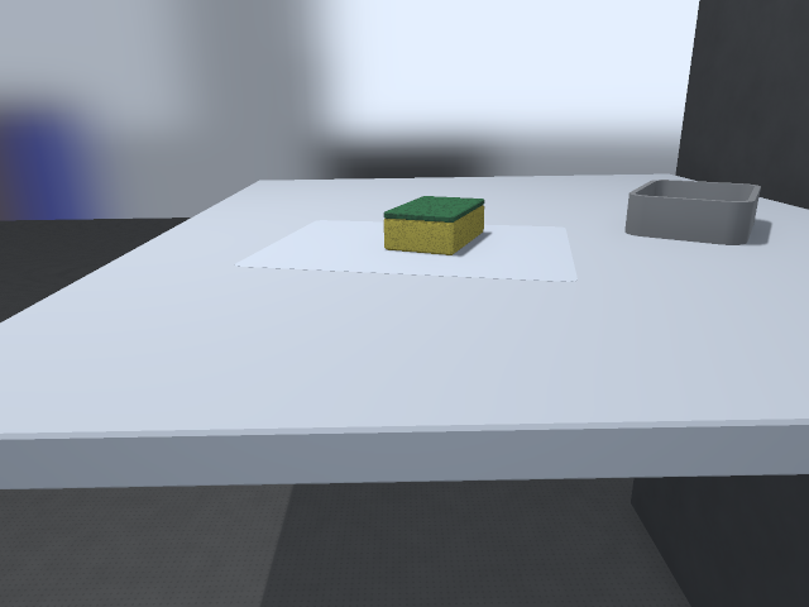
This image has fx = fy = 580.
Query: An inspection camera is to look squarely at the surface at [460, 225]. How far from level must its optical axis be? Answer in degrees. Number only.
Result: 1
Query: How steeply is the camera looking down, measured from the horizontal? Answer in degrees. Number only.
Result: 19
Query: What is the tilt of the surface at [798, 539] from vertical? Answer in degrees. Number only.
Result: 0
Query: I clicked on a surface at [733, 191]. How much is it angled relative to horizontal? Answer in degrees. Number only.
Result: 89
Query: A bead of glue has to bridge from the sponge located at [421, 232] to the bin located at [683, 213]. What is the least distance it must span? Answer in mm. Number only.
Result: 155
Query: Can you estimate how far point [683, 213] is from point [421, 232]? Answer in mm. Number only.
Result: 270
